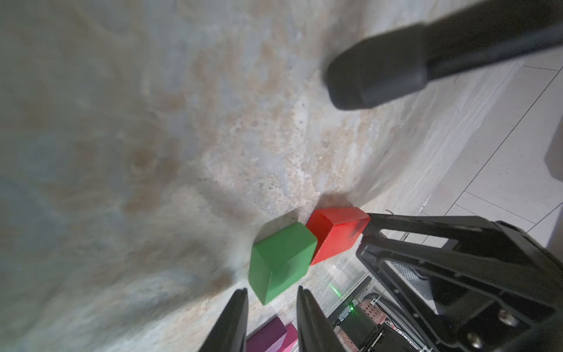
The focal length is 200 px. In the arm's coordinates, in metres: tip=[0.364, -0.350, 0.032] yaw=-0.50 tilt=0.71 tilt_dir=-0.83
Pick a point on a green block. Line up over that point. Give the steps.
Green block: at (282, 254)
Spot straight below the gripper: (273, 294)
Error right in the picture ≈ 0.008 m
Error up in the picture ≈ 0.020 m
Picture right, in the arm's axes = (cos(yaw), sin(yaw)) = (cos(-0.50), sin(-0.50)) = (0.878, -0.479)
Picture up, in the arm's axes = (-sin(yaw), cos(yaw)) = (0.479, 0.878)
Move = error right · picture right + error up · picture up = 0.008 · (0.878, -0.479) + 0.020 · (0.479, 0.878) = (0.017, 0.014) m
New position = tip + move = (0.364, -0.350) + (0.017, 0.014) = (0.381, -0.336) m
Distance to move = √(0.017² + 0.014²) = 0.022 m
Lined up to begin with (within 0.02 m)? 0.022 ≥ 0.02, so no
